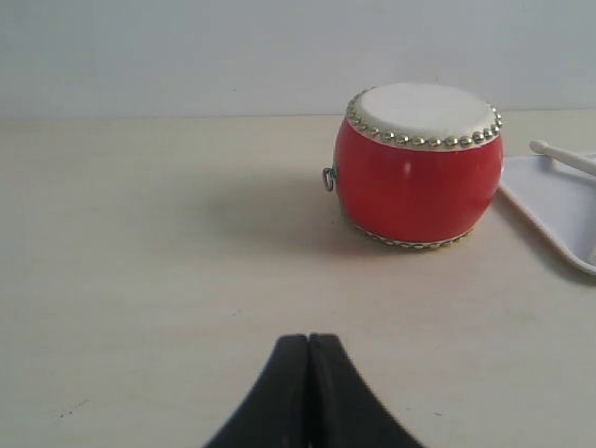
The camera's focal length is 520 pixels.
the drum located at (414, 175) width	13 cm
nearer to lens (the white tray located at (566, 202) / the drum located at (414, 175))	the drum
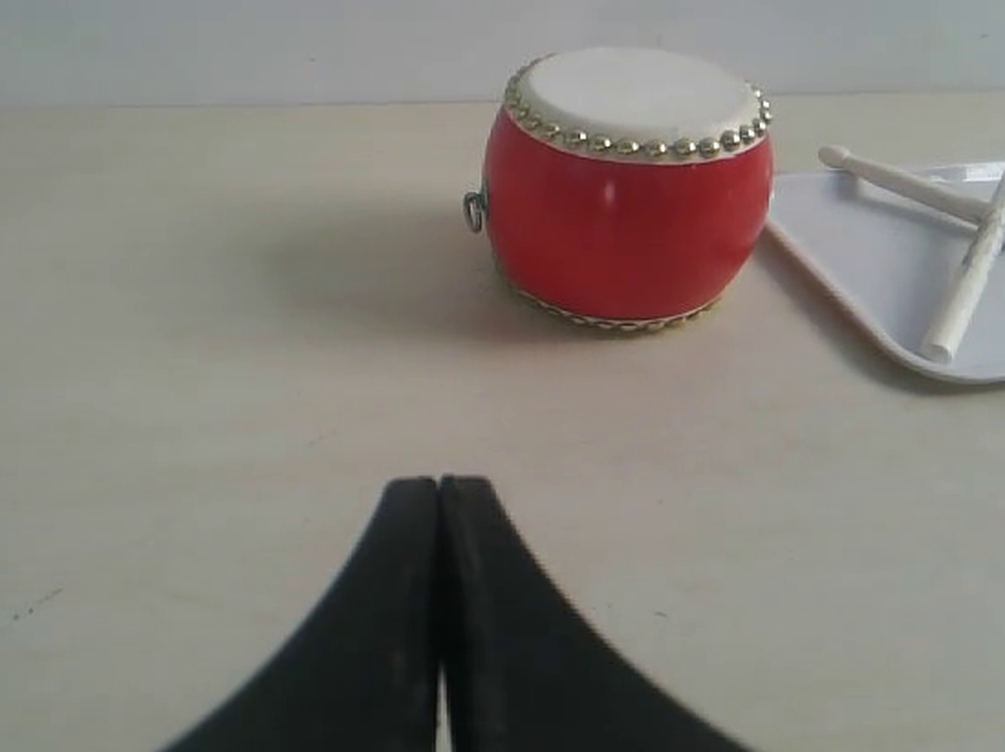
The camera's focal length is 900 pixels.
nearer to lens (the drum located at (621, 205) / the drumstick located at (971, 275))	the drum
